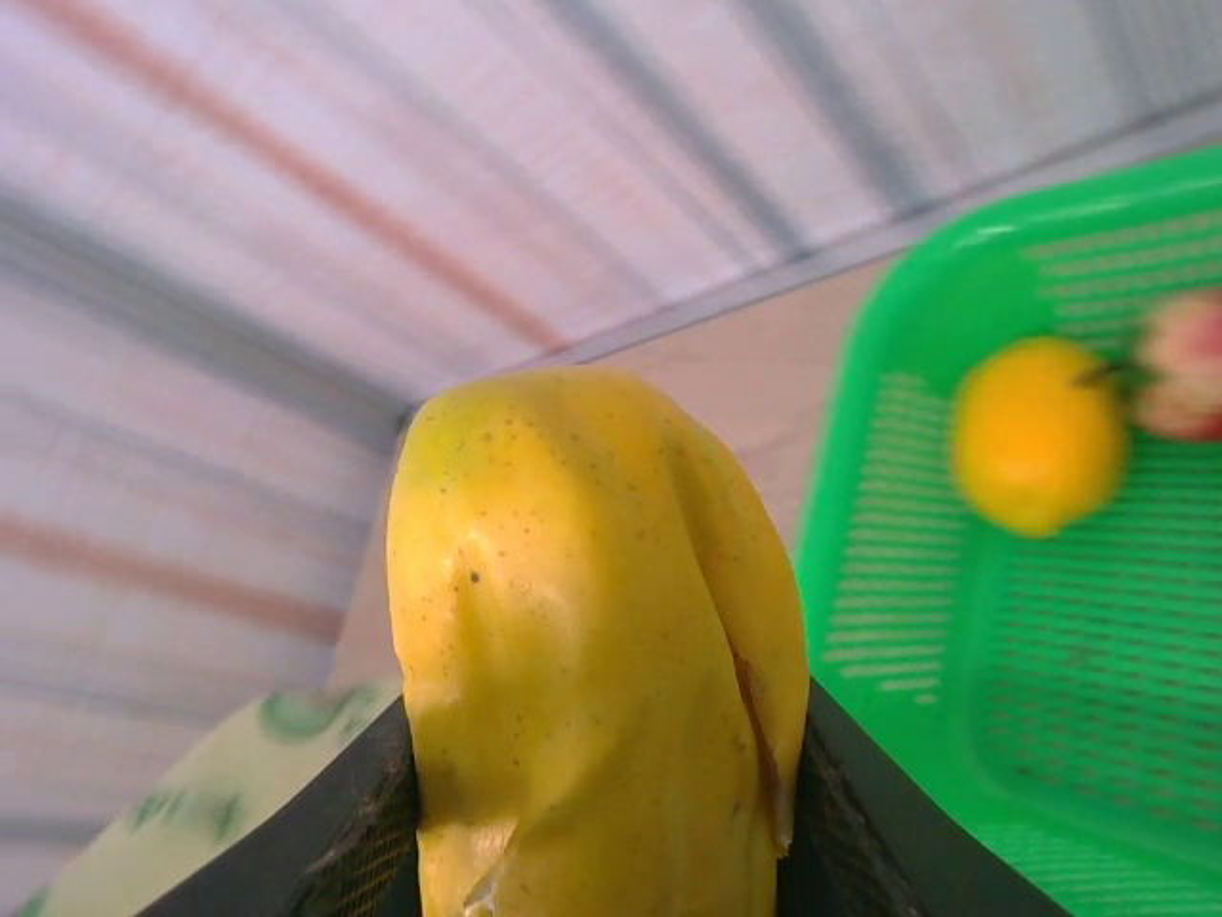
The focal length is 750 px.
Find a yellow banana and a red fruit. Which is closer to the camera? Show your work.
Yellow banana: pixel (600, 640), depth ≈ 6.9 cm
Red fruit: pixel (1177, 405), depth ≈ 27.5 cm
Depths: 6.9 < 27.5
Closer: yellow banana
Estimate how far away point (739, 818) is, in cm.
7.3
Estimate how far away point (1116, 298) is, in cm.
30.6
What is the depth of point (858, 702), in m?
0.30
